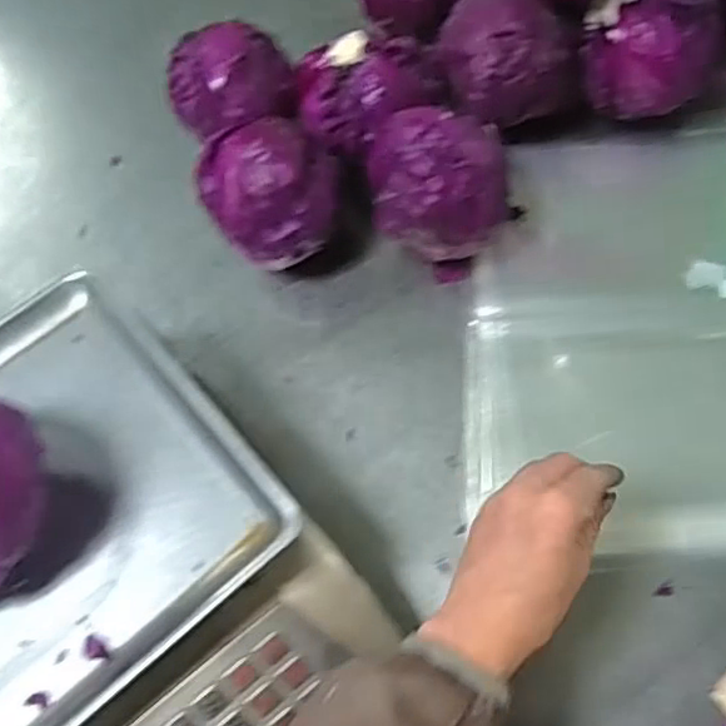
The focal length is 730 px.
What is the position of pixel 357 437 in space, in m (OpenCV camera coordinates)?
(-0.001, 0.057, 0.559)

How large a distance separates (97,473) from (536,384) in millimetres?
296

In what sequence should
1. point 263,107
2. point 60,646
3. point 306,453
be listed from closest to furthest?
point 60,646 < point 306,453 < point 263,107

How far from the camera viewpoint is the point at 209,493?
0.434 meters

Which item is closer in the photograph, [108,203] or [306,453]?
[306,453]

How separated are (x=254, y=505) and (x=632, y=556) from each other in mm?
249

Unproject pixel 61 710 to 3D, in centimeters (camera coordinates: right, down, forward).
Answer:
(-14.8, 17.7, 39.1)

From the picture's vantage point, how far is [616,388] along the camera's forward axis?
522mm

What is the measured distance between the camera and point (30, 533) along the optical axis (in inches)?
16.46

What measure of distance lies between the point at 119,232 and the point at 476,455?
1.235ft

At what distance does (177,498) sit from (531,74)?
1.345 feet

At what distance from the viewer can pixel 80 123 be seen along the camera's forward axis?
0.730 metres

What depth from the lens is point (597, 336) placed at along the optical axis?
0.545m

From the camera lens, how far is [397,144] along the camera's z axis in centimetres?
54.2

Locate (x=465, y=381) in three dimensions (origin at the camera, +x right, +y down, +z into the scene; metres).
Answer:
(0.079, 0.015, 0.545)

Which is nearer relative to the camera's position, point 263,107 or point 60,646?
point 60,646

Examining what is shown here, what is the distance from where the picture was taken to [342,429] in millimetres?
563

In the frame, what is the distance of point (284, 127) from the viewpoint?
22.60 inches

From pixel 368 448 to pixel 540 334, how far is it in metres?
0.157

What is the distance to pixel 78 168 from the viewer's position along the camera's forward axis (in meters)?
0.712

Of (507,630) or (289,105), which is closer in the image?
(507,630)

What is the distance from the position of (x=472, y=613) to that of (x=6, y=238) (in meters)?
0.545

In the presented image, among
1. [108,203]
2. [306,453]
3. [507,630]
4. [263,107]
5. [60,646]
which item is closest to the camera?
[507,630]
